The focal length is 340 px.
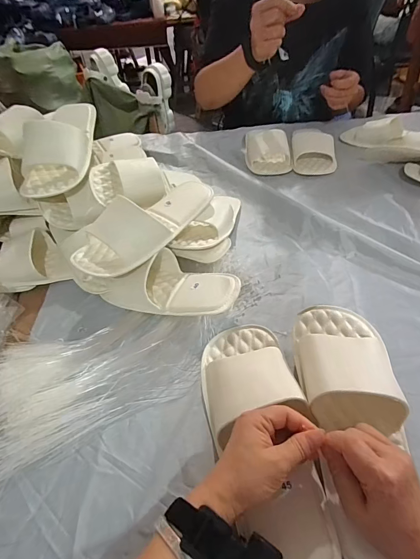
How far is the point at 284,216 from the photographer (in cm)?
64.5

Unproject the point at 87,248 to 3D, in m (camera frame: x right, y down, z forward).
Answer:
(-0.188, -0.048, 0.523)

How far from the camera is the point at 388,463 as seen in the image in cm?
28.3

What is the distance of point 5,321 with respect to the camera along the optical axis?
0.534 meters

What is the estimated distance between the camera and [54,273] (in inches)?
23.35

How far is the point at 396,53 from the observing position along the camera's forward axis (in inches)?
76.58

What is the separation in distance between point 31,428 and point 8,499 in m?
0.073

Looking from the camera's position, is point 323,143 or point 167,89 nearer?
point 323,143

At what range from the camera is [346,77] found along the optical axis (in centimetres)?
80.3

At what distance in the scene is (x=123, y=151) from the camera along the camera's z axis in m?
0.718

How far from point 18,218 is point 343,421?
25.55 inches

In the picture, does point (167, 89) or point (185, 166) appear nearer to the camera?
point (185, 166)

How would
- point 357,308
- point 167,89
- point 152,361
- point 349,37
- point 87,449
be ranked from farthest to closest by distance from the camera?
1. point 167,89
2. point 349,37
3. point 357,308
4. point 152,361
5. point 87,449

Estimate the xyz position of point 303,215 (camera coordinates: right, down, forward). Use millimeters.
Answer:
(171, -118, 635)

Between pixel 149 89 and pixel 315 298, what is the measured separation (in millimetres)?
1031

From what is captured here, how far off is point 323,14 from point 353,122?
0.267 meters

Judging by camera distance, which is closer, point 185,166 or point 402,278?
point 402,278

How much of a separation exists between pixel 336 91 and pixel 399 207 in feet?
1.123

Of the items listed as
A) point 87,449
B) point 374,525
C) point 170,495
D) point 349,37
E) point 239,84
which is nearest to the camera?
point 374,525

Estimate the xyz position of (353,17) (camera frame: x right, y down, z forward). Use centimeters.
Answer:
(37.2, -68.1, 90.9)

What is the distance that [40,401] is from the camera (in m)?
0.421

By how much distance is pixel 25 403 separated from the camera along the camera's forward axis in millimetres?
416

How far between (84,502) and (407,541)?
305 mm
